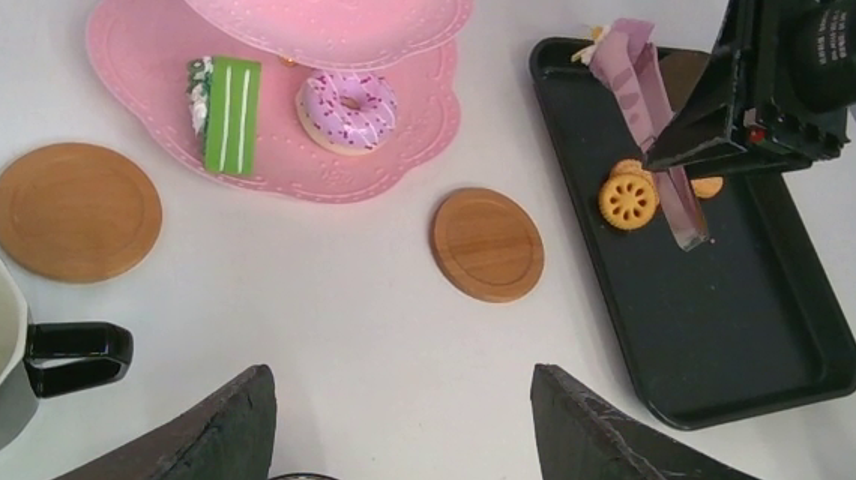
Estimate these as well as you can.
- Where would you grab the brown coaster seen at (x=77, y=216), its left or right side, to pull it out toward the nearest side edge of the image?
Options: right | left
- left
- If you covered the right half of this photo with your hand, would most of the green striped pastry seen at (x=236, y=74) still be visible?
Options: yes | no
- yes
